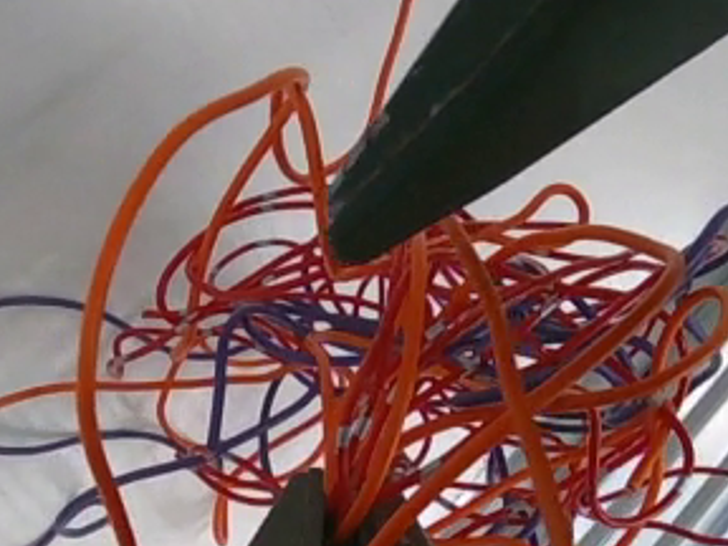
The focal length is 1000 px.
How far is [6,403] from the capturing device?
0.729ft

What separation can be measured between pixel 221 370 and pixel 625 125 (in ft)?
0.579

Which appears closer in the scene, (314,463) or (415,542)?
(415,542)

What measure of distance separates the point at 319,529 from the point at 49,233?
0.136m

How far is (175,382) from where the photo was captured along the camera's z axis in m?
0.244

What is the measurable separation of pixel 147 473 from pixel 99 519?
0.63 inches

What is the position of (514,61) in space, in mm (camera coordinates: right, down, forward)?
(11, -16, 78)

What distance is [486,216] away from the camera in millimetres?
298

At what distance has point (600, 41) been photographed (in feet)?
0.263

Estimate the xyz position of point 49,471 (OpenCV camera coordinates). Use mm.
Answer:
(-75, 47, 230)

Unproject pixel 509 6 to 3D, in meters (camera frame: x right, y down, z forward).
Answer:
(0.011, -0.020, 0.077)

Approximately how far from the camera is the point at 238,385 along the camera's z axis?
0.816 ft

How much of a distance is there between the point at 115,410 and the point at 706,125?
0.747 ft

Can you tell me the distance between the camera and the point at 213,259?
248mm

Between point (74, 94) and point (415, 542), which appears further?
point (74, 94)

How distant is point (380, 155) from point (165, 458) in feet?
0.574

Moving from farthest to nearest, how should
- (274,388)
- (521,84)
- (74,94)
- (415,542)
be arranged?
(274,388) > (74,94) > (415,542) > (521,84)

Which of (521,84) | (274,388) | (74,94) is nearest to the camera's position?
(521,84)

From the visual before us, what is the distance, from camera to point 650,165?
33.6cm

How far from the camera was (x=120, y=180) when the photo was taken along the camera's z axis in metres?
0.236

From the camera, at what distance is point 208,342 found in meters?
0.239

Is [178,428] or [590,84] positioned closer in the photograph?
[590,84]

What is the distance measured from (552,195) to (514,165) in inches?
7.60
